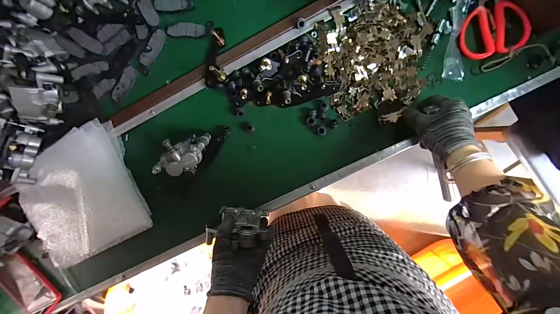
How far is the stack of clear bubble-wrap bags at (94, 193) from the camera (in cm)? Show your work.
Endpoints: (59, 139), (111, 247)
Actual size ~ 22.6 cm
Apparent size = sqrt((111 - 59)**2 + (247 - 139)**2) = 120 px
Focal length ~ 240 px
Distance = focal length * actual size / apparent size = 240 * 22.6 / 120 = 45.2 cm
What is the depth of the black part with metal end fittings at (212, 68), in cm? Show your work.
Endpoints: (216, 27), (215, 88)
Actual size ~ 11.0 cm
Apparent size = sqrt((216 - 215)**2 + (88 - 27)**2) = 61 px
Distance = focal length * actual size / apparent size = 240 * 11.0 / 61 = 43.3 cm
